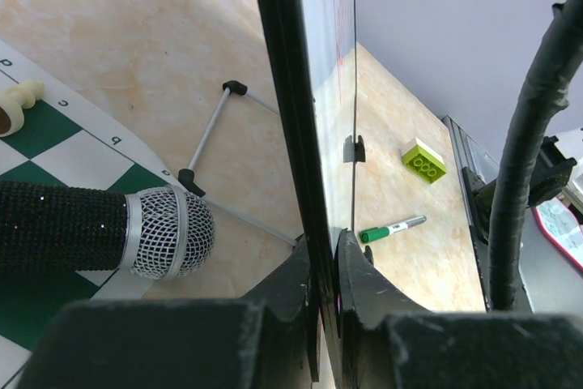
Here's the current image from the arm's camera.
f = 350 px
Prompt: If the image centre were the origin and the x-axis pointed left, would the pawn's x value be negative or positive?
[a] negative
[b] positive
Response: [b] positive

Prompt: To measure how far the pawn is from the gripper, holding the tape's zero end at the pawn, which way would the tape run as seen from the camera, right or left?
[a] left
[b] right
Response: [b] right

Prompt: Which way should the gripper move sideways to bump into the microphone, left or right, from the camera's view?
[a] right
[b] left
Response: [b] left

